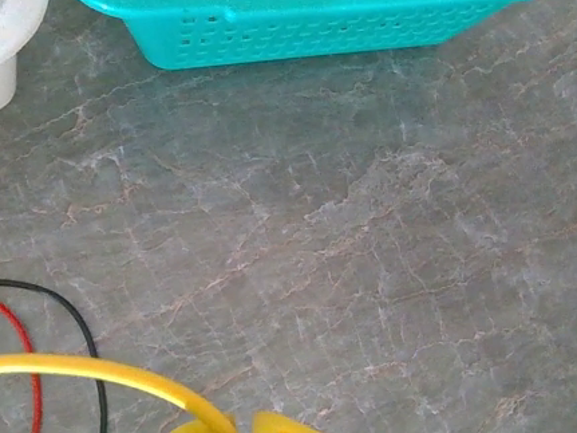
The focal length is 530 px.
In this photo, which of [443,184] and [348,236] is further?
[443,184]

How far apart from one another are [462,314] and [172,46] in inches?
8.52

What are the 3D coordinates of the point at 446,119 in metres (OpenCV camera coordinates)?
(0.098, -0.060, 0.338)

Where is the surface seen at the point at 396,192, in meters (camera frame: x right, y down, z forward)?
(0.064, -0.014, 0.316)

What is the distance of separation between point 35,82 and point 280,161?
0.473 ft

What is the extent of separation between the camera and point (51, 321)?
25.5 centimetres

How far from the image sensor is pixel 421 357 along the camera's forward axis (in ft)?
0.961

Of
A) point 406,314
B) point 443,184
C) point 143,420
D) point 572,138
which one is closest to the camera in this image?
point 143,420

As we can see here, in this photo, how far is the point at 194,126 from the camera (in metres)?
0.299

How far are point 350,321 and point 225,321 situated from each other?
6.9 cm

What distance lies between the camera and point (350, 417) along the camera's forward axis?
275 mm

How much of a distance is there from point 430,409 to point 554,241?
0.132m

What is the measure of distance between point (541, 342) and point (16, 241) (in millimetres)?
299

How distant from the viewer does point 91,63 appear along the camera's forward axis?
29.6 cm

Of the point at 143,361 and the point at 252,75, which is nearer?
the point at 143,361

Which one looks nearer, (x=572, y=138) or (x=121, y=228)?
(x=121, y=228)

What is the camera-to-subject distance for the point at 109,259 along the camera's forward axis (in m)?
0.269

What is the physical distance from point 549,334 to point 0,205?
317 millimetres

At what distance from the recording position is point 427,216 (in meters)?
0.317

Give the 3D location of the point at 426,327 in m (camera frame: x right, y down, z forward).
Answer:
(0.078, 0.063, 0.298)

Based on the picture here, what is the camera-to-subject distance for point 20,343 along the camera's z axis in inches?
9.79

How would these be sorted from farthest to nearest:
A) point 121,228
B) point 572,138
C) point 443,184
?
1. point 572,138
2. point 443,184
3. point 121,228

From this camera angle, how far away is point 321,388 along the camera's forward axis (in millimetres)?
276
